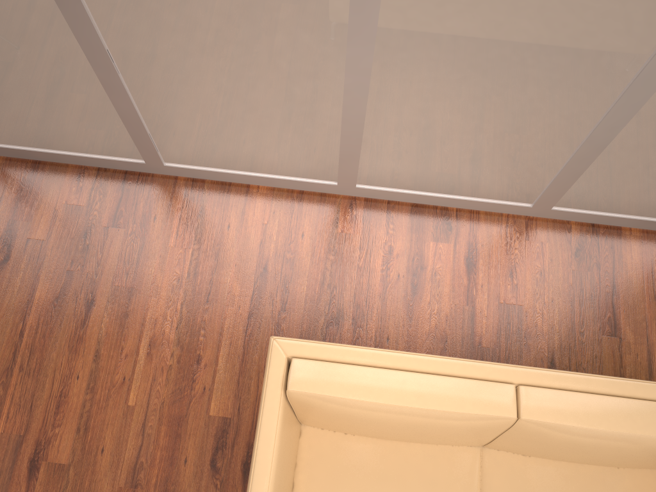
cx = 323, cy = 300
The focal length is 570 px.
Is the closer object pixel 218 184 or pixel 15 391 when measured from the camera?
pixel 15 391

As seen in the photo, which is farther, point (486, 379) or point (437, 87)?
point (437, 87)

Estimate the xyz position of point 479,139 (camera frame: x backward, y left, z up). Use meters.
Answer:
(-2.44, -0.67, 0.70)

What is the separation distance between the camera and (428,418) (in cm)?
196

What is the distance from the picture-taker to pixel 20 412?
2731 millimetres

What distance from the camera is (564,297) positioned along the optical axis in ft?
9.61

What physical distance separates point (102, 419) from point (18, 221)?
1.18 m

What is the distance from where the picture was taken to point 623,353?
2.85 meters

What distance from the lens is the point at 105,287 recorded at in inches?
115

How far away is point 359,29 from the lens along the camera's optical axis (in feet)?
6.28

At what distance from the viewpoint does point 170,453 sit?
2.68 m

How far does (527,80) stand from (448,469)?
152 centimetres

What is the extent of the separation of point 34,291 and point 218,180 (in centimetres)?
111

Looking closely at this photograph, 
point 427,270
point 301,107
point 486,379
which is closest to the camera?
point 486,379

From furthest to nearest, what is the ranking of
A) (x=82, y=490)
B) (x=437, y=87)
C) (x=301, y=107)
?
(x=82, y=490), (x=301, y=107), (x=437, y=87)

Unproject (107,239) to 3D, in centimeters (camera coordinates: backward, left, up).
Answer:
(-299, 115, 32)

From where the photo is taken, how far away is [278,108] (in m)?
2.40

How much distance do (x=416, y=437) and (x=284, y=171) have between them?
151 cm

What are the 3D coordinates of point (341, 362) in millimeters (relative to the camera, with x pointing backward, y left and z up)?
(-2014, -61, -219)

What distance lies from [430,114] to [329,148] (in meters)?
0.53

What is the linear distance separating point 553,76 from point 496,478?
1.55 m

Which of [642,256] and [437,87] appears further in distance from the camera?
[642,256]

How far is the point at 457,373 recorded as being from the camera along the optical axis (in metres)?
2.00
